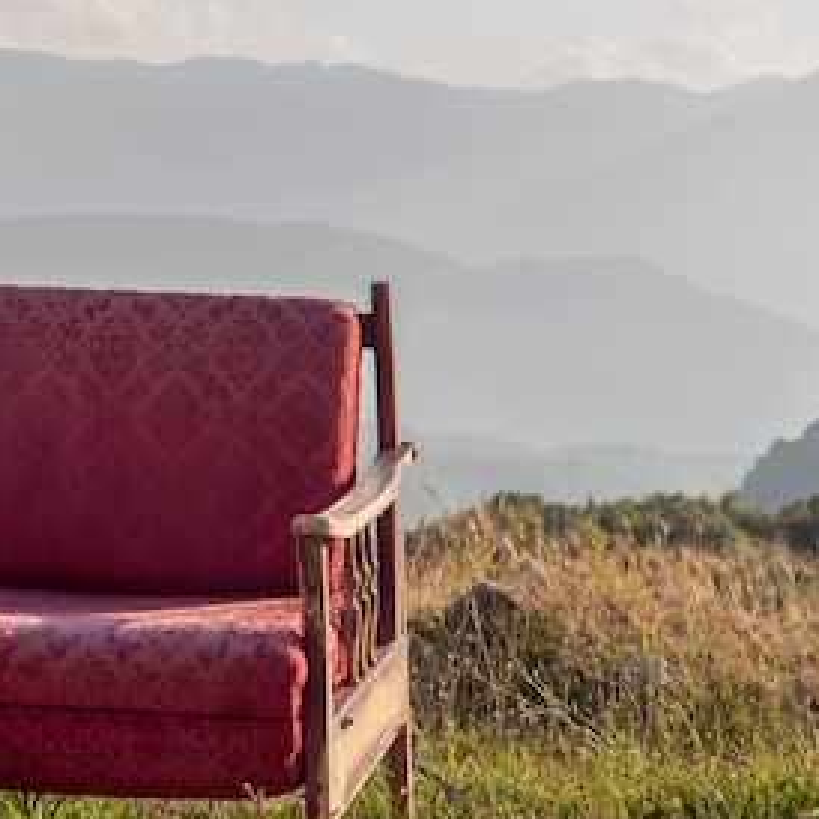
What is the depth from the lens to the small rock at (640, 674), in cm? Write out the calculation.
Edge pixels: (610, 669), (679, 675)
Actual size parallel to the image plane ~ 21.1 cm
Size in the image = sqrt((679 - 610)**2 + (675 - 669)**2) = 69 px
Focal length ~ 1890 px
Distance = focal length * actual size / size in the image = 1890 * 21.1 / 69 = 578.0 cm
